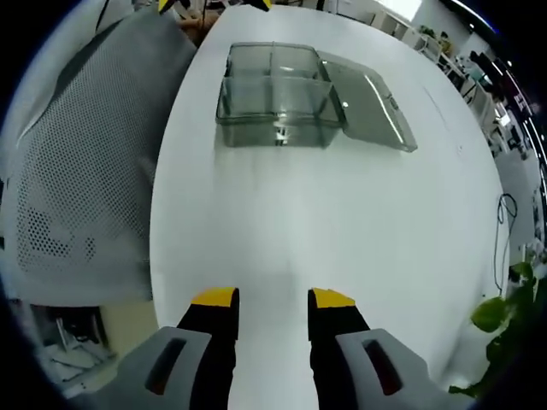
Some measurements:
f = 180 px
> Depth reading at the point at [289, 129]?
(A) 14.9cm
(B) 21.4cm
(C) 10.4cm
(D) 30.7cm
A
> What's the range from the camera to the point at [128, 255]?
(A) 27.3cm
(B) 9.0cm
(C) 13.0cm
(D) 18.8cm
C
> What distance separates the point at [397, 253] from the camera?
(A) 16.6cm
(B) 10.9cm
A
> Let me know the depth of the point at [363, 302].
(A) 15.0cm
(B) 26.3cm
A
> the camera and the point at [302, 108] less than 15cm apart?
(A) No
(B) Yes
A
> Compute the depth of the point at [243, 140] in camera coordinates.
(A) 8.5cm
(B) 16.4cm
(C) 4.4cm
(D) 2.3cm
B
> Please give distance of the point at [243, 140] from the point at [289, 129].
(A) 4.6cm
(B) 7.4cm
A
